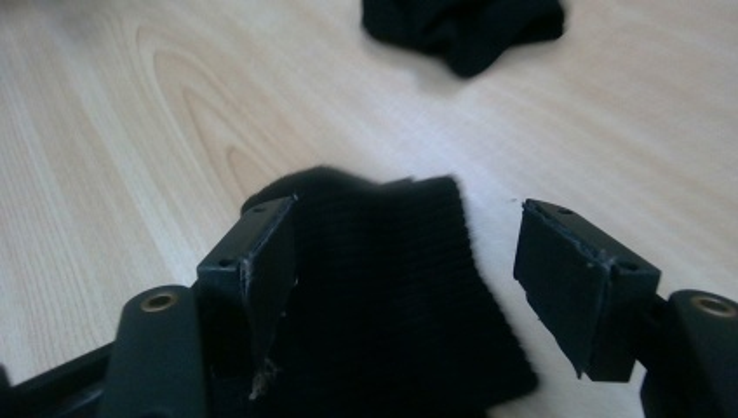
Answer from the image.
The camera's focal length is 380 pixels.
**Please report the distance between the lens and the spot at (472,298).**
around 5.0 in

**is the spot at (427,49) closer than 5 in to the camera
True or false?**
false

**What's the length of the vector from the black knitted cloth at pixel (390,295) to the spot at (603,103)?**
around 4.9 in

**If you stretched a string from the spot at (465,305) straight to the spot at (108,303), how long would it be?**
around 5.2 in

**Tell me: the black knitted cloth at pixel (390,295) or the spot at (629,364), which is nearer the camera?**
the spot at (629,364)

